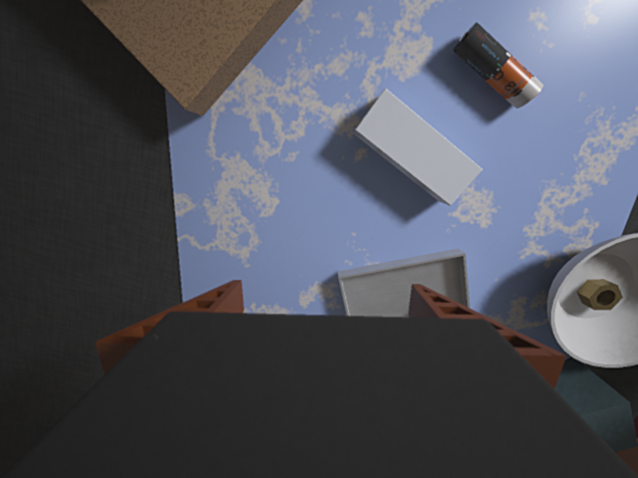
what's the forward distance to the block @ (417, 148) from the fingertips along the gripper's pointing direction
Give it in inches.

Roughly 4.4 inches

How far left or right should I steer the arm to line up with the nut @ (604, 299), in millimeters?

266 millimeters to the right

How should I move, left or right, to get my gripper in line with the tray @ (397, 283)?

Right

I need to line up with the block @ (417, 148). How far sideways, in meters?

0.071 meters to the right

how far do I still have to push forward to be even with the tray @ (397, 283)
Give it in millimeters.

Roughly 131 millimeters

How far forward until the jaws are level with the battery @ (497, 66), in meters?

Roughly 0.117 meters

